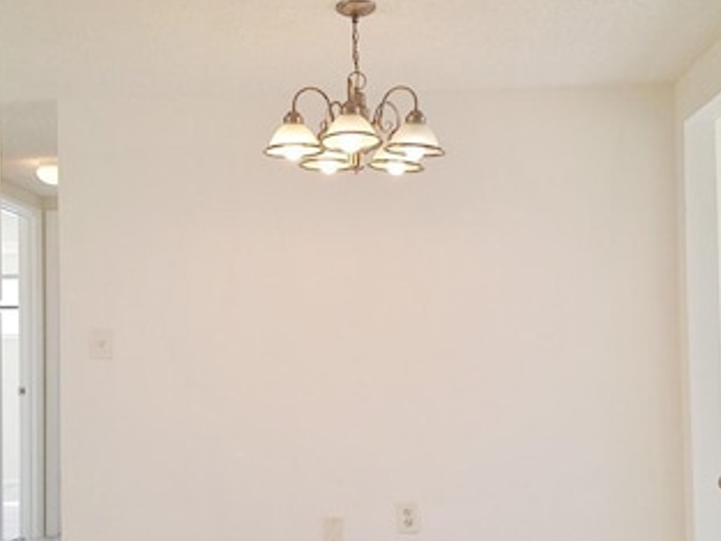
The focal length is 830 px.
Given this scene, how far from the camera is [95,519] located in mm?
3373

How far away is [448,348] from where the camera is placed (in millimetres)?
3408

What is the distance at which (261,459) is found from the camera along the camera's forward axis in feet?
11.1

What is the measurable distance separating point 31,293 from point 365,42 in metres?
3.18

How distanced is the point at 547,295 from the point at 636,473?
820mm

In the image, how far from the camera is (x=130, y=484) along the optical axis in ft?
11.1

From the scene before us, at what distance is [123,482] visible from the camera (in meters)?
3.39

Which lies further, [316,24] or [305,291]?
[305,291]

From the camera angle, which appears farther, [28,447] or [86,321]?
[28,447]

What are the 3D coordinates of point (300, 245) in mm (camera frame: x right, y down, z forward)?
(-248, -98, 3470)

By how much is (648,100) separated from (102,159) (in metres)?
2.29

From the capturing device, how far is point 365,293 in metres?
3.44

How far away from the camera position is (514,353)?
340cm

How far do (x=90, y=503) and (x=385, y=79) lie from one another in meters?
2.11

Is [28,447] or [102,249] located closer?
[102,249]

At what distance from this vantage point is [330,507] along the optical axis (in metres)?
3.36

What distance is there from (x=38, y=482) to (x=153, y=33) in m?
3.40

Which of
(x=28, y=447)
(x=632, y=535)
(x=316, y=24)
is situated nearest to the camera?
(x=316, y=24)

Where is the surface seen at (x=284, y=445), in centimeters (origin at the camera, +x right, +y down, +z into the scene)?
(-32, 73, 339)

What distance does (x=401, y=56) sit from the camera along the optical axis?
3095 mm

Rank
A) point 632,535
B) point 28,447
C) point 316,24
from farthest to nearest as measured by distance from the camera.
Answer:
point 28,447 → point 632,535 → point 316,24

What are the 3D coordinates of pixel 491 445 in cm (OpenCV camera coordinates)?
(54, 73, 336)

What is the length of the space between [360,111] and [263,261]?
1.11m
